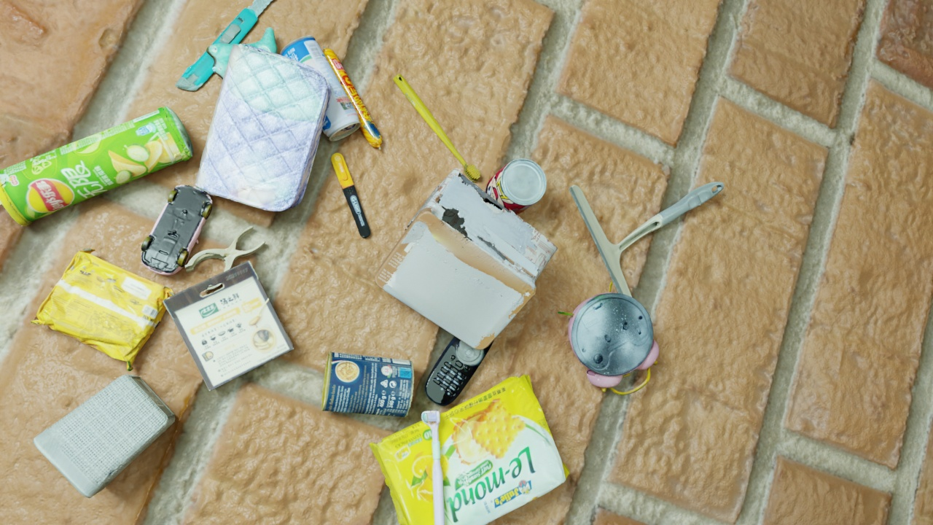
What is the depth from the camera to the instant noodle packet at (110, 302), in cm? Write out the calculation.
Edges: (55, 283), (153, 332)
True span across the view ≈ 13.2 cm
Span in pixels = sqrt((153 - 55)^2 + (332 - 283)^2) = 110 px
Focal length ≈ 670 px
Depth = focal length * true span / span in pixels = 670 * 13.2 / 110 = 80.4 cm
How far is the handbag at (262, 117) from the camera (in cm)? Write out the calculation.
Edges: (286, 57), (245, 205)
True span across the view ≈ 19.6 cm
Span in pixels = sqrt((286 - 245)^2 + (205 - 57)^2) = 154 px
Depth = focal length * true span / span in pixels = 670 * 19.6 / 154 = 85.3 cm
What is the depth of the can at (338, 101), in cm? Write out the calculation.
Edges: (295, 40), (346, 137)
True span across the view ≈ 14.9 cm
Span in pixels = sqrt((346 - 295)^2 + (137 - 40)^2) = 110 px
Depth = focal length * true span / span in pixels = 670 * 14.9 / 110 = 90.8 cm
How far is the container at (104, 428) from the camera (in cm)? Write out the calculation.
Edges: (58, 471), (150, 387)
True span across the view ≈ 14.5 cm
Span in pixels = sqrt((150 - 58)^2 + (471 - 387)^2) = 125 px
Depth = focal length * true span / span in pixels = 670 * 14.5 / 125 = 77.7 cm
